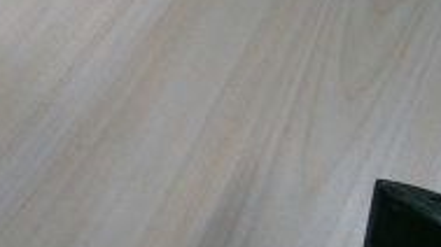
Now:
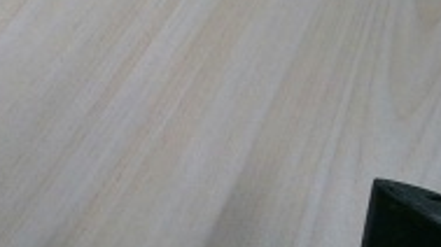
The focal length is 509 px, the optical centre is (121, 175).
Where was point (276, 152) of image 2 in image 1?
[228, 127]
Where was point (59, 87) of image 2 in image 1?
[26, 64]
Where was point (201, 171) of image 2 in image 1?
[156, 143]
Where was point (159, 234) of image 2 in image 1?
[114, 199]
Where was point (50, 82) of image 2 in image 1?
[17, 60]
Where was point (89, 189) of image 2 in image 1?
[50, 157]
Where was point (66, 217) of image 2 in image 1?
[27, 182]
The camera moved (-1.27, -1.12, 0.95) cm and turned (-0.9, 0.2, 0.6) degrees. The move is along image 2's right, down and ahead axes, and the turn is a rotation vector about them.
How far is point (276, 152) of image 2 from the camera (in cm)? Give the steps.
In image 1: (228, 127)
Lens distortion: small
Without the rotation = (228, 127) rotated by (0.9, -0.2, -0.6) degrees = (226, 118)
Disparity in x = 226 - 276 = -50 px
Pixels from centre = 226 - 121 = 105 px
Depth = (focal length * move right - pixels from centre * move ahead) / disparity = (509 * (-1.27) - 105 * 0.95) / (-50) = (-646.43 - 99.75) / (-50) = -746.18 / (-50) = 14.9 cm
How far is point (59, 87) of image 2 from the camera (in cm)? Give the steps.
In image 1: (26, 64)
Lens distortion: small
Without the rotation = (26, 64) rotated by (0.9, -0.2, -0.6) degrees = (23, 57)
Disparity in x = 23 - 59 = -36 px
Pixels from centre = 23 - 121 = -98 px
Depth = (focal length * move right - pixels from centre * move ahead) / disparity = (509 * (-1.27) - (-98) * 0.95) / (-36) = (-646.43 - (-93.1)) / (-36) = -553.33 / (-36) = 15.4 cm
